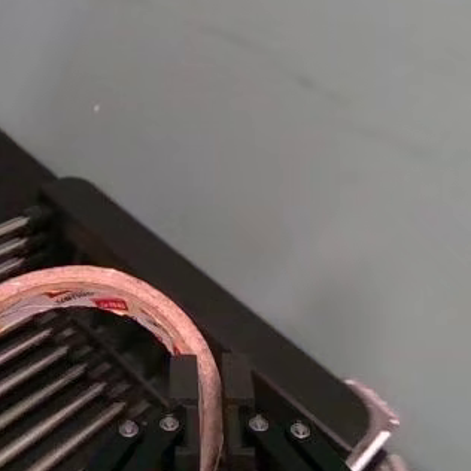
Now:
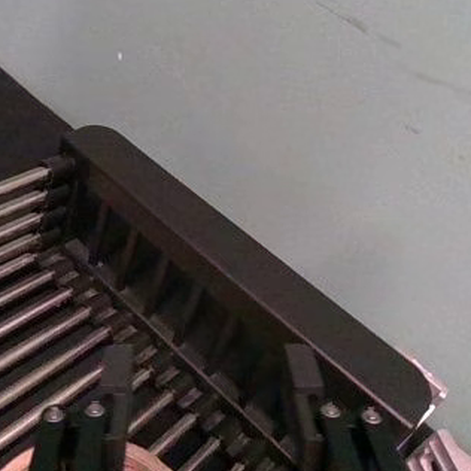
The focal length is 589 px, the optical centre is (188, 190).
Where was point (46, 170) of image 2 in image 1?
[26, 219]
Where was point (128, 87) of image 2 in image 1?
[106, 136]
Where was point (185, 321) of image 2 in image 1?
[155, 357]
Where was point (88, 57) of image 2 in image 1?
[68, 109]
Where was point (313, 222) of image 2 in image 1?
[276, 262]
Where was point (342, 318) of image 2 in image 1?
[293, 351]
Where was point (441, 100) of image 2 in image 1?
[382, 151]
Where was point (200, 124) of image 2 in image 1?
[171, 171]
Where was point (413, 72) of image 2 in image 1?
[356, 125]
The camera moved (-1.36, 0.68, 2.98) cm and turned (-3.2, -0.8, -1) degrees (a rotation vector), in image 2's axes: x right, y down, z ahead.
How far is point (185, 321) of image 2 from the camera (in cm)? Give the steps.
Same point in image 1: (155, 357)
Lens distortion: small
With the camera's turn undone = (155, 357) rotated by (3.2, 0.8, 1) degrees = (161, 321)
Shift in x = 161 - 185 = -24 px
Pixels from centre = 161 - 188 = -27 px
Depth = (focal length × move right - pixels from centre × move ahead) / shift = (589 × (-1.36) - (-27) × 2.98) / (-24) = (-801.04 - (-80.46)) / (-24) = -720.58 / (-24) = 30.0 cm
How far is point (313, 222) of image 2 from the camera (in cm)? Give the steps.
Same point in image 1: (276, 262)
Lens distortion: small
With the camera's turn undone = (276, 262) rotated by (3.2, 0.8, 1) degrees = (283, 231)
Shift in x = 283 - 313 = -30 px
Pixels from centre = 283 - 188 = 95 px
Depth = (focal length × move right - pixels from centre × move ahead) / shift = (589 × (-1.36) - 95 × 2.98) / (-30) = (-801.04 - 283.1) / (-30) = -1084.14 / (-30) = 36.1 cm
